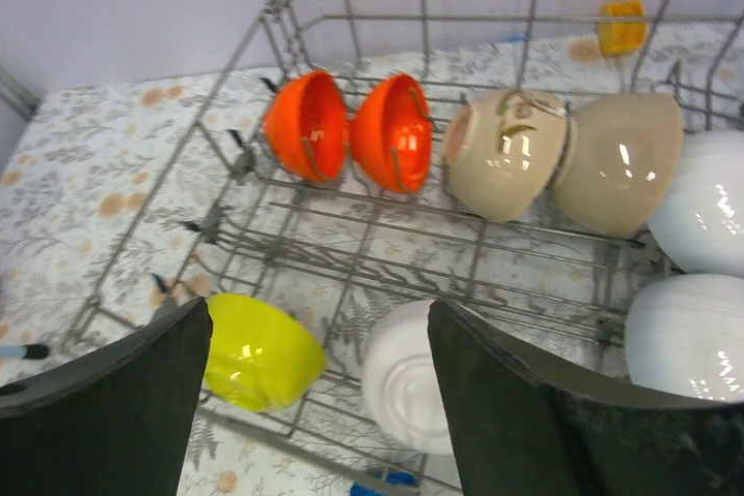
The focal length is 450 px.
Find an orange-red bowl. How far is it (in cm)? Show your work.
Location: (314, 126)
Edges: (287, 83), (334, 178)
Span in the image = √((334 - 287)² + (178 - 83)²) = 106 px
True span ≈ 10.8 cm
Depth = focal length · true span / span in the image = 450 · 10.8 / 106 = 45.8 cm
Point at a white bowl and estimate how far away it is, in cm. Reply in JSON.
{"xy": [688, 340], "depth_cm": 26.7}
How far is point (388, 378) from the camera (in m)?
0.298
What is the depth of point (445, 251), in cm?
45.9
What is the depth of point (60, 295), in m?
0.566
